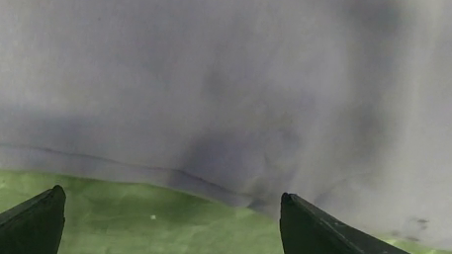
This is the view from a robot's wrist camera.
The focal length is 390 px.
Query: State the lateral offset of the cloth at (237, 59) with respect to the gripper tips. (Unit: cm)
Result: right: 2.4 centimetres
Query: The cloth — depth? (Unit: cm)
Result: 14.3 centimetres
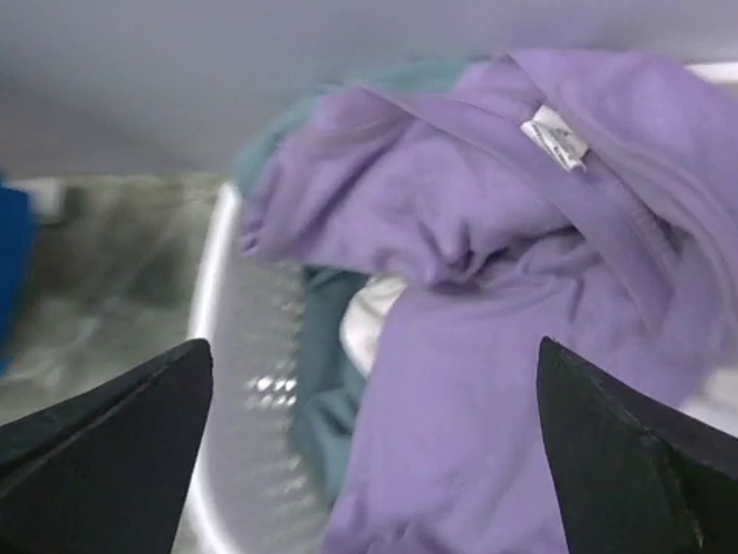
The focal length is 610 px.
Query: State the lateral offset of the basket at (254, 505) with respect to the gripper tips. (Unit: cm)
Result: left: 6.4 centimetres
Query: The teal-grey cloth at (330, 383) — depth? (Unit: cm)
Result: 33.7 centimetres
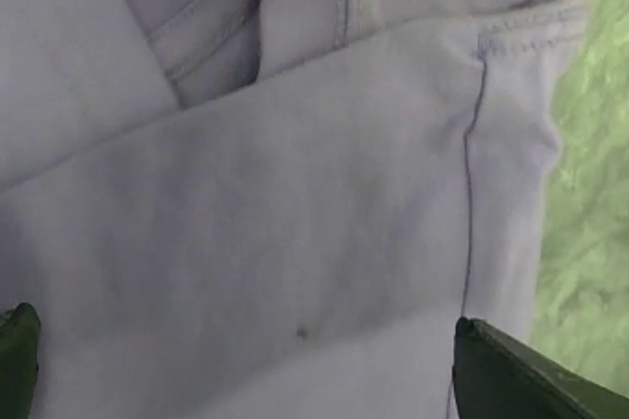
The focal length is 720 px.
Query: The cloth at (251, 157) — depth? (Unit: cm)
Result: 16.2 centimetres
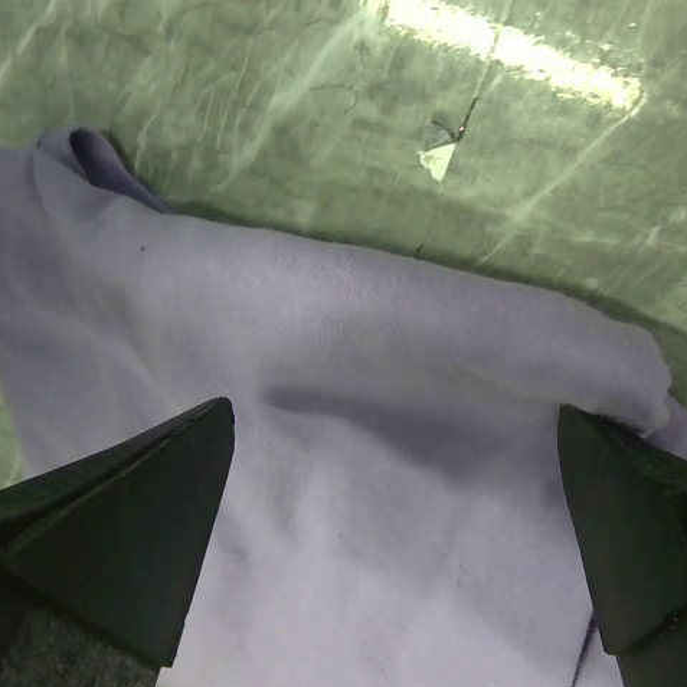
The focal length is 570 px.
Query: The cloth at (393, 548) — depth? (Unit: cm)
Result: 18.4 centimetres
